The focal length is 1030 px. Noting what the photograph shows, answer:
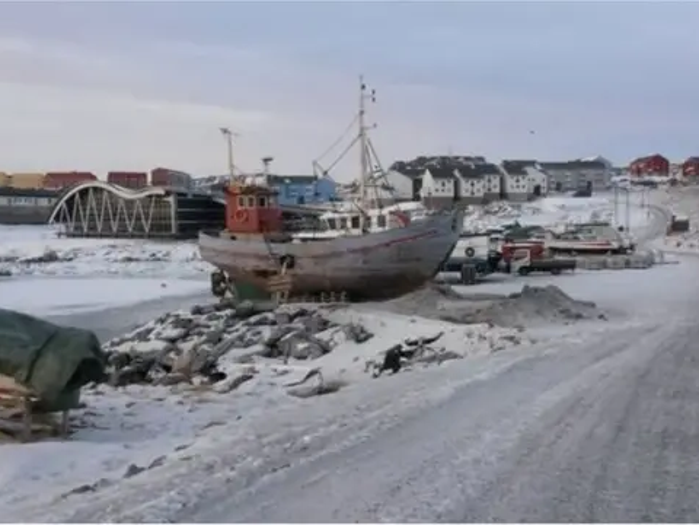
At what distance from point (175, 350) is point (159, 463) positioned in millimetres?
12176

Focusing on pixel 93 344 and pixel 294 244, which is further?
pixel 294 244

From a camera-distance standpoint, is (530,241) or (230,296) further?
(530,241)

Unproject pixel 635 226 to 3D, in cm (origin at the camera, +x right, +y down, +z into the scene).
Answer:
(2192, -273, 7806)

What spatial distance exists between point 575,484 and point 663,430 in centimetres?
247

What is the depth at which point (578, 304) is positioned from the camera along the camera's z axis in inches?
920

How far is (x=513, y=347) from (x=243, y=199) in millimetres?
16886

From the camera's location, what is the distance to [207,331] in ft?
80.4

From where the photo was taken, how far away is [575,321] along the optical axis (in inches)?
818

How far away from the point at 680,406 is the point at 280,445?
4.77 metres

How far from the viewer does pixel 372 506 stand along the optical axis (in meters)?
7.67

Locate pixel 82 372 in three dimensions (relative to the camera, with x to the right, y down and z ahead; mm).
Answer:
(-3057, 1259, 11894)

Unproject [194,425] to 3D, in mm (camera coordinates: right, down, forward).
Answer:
(-1839, 1927, 12279)

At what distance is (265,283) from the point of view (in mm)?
30283

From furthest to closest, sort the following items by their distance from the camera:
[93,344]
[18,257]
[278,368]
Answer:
[18,257] > [278,368] > [93,344]

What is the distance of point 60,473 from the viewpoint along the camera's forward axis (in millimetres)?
9700

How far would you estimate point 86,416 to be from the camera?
42.2 ft

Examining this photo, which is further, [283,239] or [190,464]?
[283,239]

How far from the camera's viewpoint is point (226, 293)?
34.2 metres

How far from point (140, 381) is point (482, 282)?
67.0 feet

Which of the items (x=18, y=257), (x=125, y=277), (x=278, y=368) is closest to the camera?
(x=278, y=368)

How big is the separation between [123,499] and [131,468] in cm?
135

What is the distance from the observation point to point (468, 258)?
4039 centimetres
